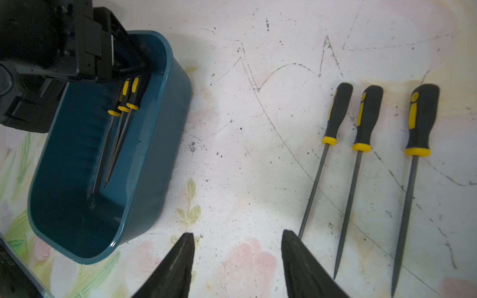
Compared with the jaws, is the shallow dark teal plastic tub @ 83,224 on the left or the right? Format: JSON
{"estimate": "left"}

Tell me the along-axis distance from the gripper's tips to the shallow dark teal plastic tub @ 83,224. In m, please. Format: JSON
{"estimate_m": 0.088}

